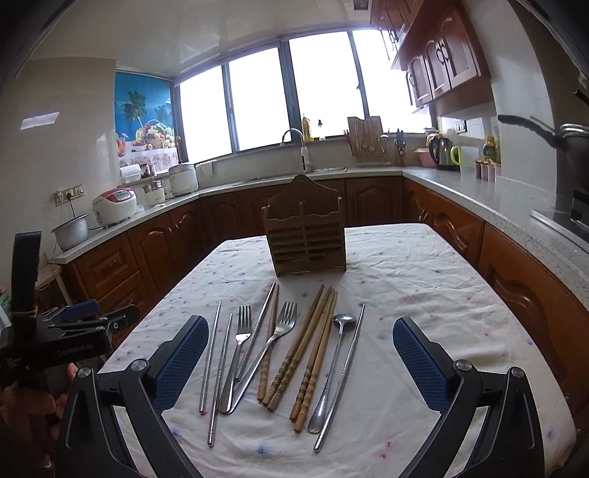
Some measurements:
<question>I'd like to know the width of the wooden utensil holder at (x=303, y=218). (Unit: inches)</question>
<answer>around 5.2 inches</answer>
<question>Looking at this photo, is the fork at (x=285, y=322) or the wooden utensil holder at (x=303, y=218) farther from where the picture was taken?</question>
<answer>the wooden utensil holder</answer>
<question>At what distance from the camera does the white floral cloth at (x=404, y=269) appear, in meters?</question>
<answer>around 0.363 meters</answer>
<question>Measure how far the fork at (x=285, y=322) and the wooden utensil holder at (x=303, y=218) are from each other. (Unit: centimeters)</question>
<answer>around 17.0 centimeters</answer>
